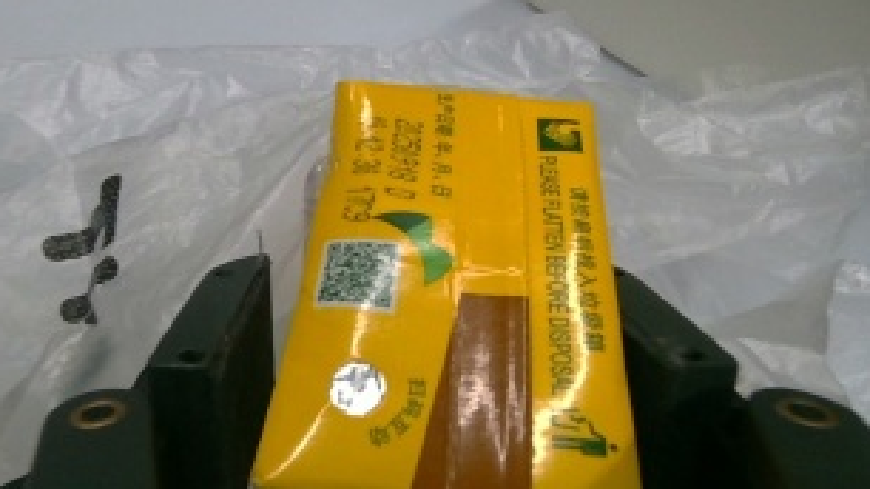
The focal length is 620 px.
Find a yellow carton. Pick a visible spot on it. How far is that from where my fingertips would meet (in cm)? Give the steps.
Where the fingertips would meet: pixel (403, 308), depth ~ 11.4 cm
Yellow carton: pixel (447, 467), depth ~ 6.7 cm
Ahead = object depth - fingertip depth = 6.7 - 11.4 = -4.7 cm
Right of the fingertips ~ 0.1 cm
Down from the fingertips ~ 1.4 cm
Distance = sqrt(ahead**2 + right**2 + down**2) = sqrt((-4.7)**2 + 0.1**2 + 1.4**2) = 4.9 cm
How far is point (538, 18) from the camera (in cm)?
27.0
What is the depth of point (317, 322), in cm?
7.5
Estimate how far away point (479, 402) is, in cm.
7.1
